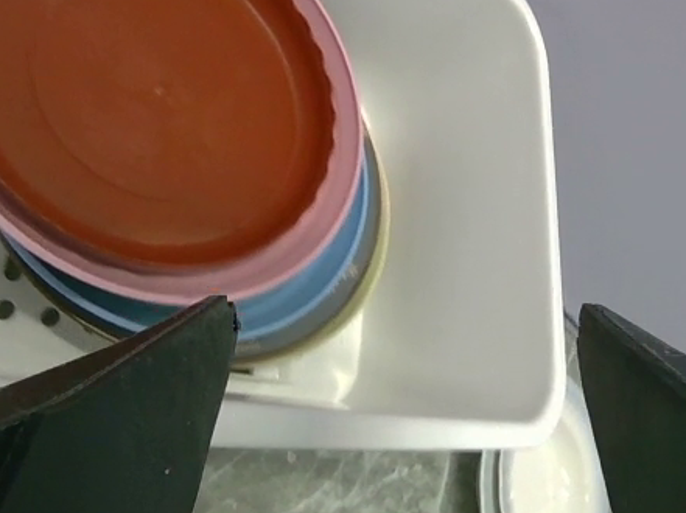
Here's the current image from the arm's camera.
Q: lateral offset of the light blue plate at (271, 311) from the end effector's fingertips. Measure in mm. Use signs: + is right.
-75

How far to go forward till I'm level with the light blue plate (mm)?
85

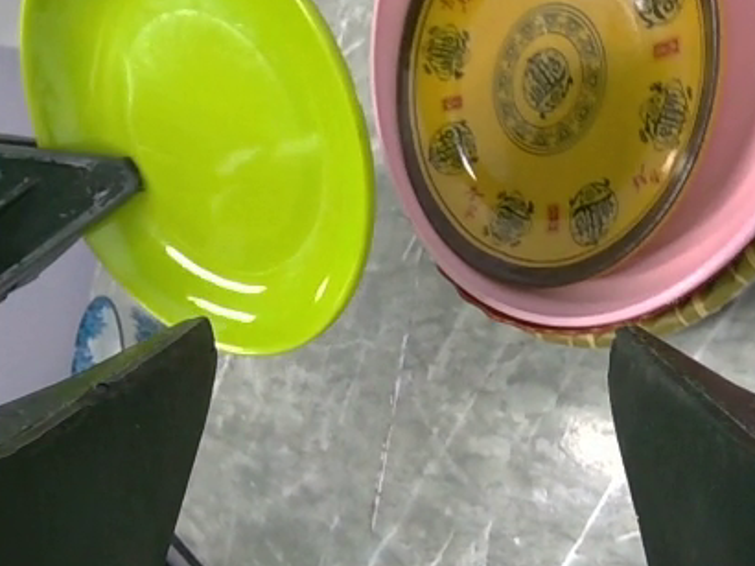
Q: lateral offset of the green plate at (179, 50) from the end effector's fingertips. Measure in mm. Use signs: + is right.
-81

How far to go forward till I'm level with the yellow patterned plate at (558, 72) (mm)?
137

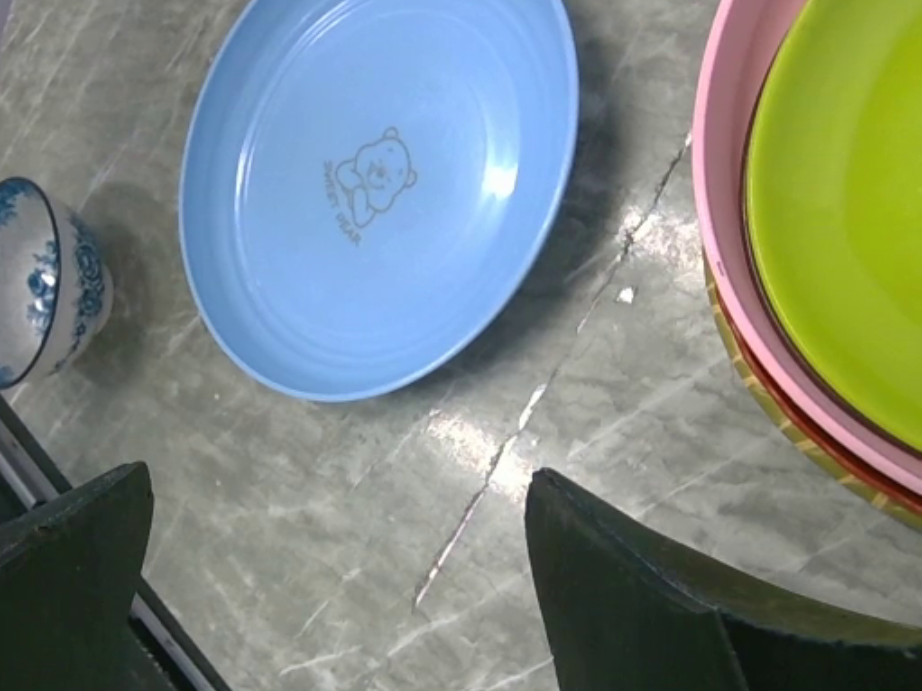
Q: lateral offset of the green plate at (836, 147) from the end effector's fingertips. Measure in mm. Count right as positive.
120

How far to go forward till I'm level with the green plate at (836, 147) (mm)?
74

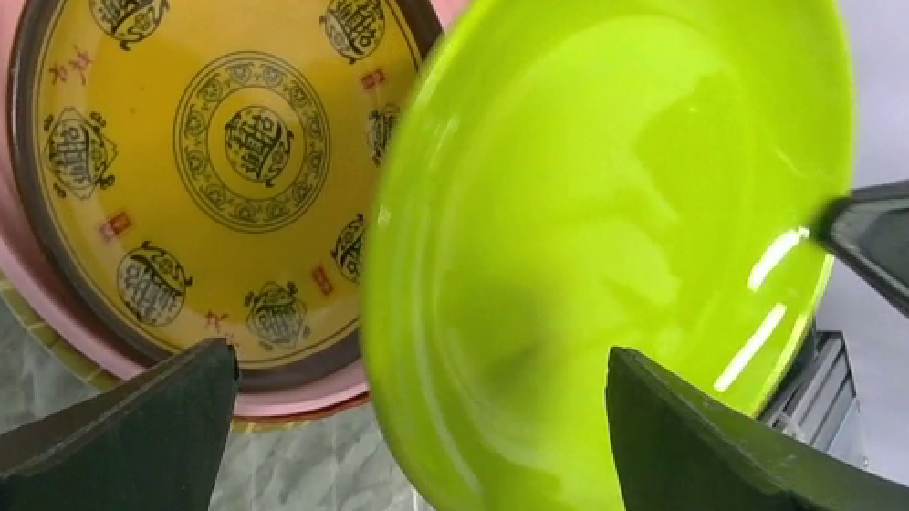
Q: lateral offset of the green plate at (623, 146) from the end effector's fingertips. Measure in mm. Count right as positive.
47

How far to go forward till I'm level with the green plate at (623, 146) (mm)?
53

